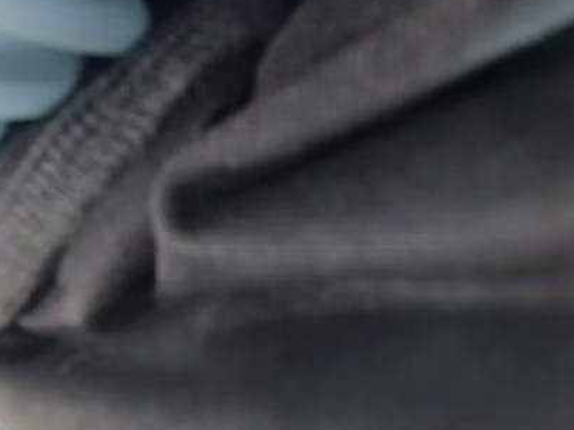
how far apart the spot at (359,127) and the spot at (378,291)
Measure in inches. Tell me briefly.
Looks like 0.9 inches.
Estimate depth: the spot at (274,393). Measure in inches. Answer in a sentence.
The depth is 2.5 inches.
Please tell me the depth of the spot at (334,188) as seen from the camera. Measure in inches. Tell me briefly.
Approximately 2.5 inches.
What depth would a depth sensor at the camera report for the spot at (378,291) in inches? Answer in a sentence.
It's 2.5 inches away.
Report the depth value at the spot at (334,292). Measure in inches. Tell me briefly.
Roughly 2.6 inches from the viewpoint.
Depth to the spot at (359,127), please. Measure in inches. Tell me briefly.
Roughly 2.6 inches.
Give me the range from the camera to the spot at (167,385). Measure in inches. Answer in a sentence.
It's roughly 2.7 inches from the lens.
What's the camera depth reading for the spot at (312,369) in inches? Tell me briefly.
Approximately 2.5 inches.
